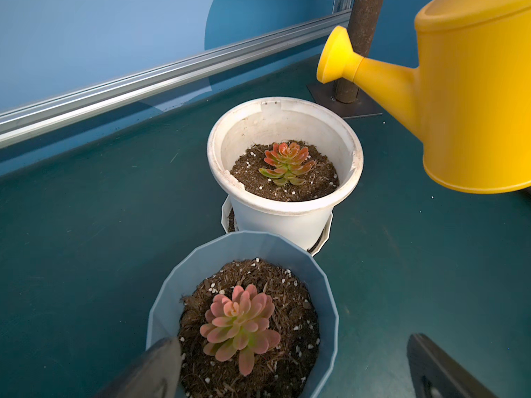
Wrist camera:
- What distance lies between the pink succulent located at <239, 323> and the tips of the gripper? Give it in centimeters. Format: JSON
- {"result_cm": 10.9}
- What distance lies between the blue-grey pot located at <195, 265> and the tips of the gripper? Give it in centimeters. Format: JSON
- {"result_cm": 13.5}
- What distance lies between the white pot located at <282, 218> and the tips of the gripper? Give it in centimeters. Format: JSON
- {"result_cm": 13.0}
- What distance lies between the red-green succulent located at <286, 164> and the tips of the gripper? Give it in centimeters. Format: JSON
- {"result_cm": 20.1}
